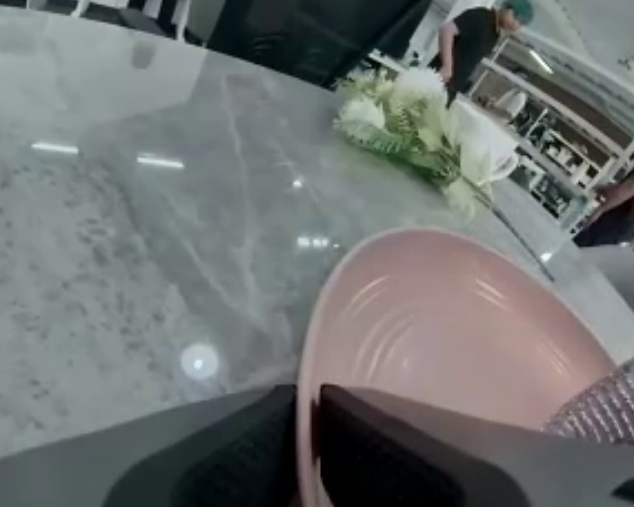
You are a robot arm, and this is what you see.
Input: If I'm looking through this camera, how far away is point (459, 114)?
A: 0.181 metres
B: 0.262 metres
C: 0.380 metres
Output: C
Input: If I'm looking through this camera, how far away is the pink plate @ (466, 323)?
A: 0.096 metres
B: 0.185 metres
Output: B
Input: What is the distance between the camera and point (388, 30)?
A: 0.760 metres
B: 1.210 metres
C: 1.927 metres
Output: A
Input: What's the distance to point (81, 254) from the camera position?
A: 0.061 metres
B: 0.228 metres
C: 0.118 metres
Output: C
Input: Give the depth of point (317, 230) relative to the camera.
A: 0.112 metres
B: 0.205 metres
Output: B
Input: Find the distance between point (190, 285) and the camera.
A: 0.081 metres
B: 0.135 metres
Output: B
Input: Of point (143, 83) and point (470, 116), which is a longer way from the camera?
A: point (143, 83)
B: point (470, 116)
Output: B
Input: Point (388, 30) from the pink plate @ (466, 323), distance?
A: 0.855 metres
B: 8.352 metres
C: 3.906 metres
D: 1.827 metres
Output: A
